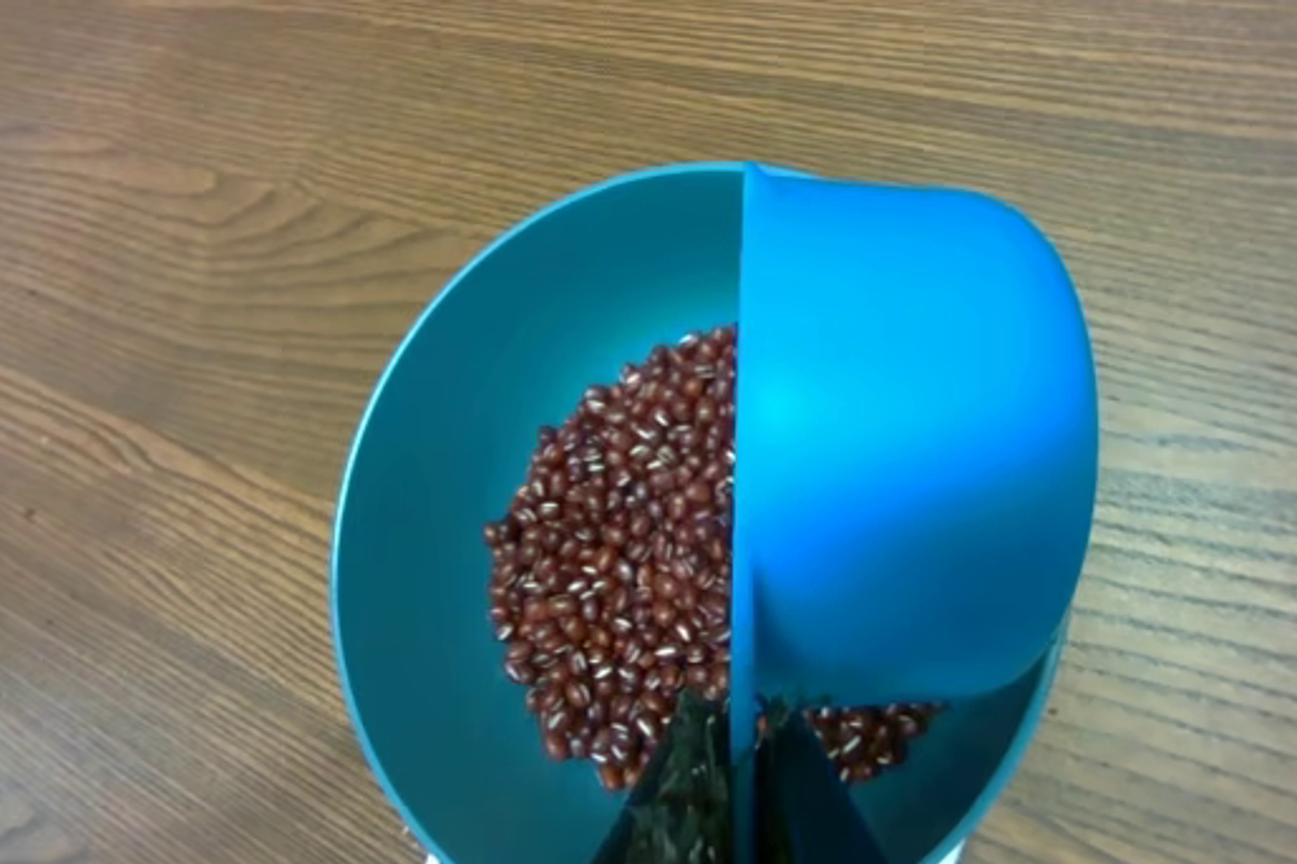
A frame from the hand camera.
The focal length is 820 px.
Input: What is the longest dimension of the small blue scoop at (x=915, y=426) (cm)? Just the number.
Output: 7.1
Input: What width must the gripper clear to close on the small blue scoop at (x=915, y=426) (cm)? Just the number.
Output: 4.5
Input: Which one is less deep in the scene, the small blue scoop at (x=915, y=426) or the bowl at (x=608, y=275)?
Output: small blue scoop
